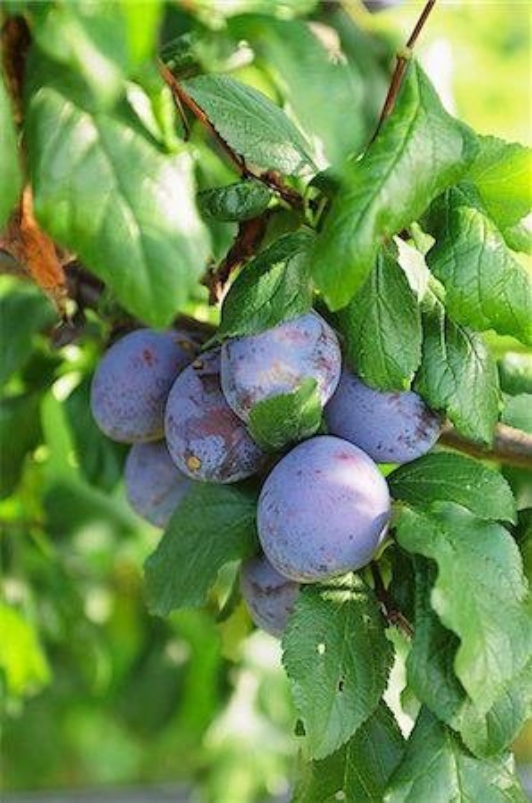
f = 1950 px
[INFO] the green leaf at pixel (113, 198) tip-to-tip length (centimeters): 7.2
[INFO] farther target (the green leaf at pixel (113, 198), the plum cluster at pixel (220, 445)): plum cluster
[INFO] the green leaf at pixel (113, 198) grasp width (centimeters): 4.0
[INFO] distance the plum cluster at pixel (220, 445) to the purple plum at pixel (322, 511) (centimeters): 4.7
[INFO] the purple plum at pixel (322, 511) - width (centimeters): 3.8
[INFO] range to the purple plum at pixel (322, 511) (centimeters): 57.0
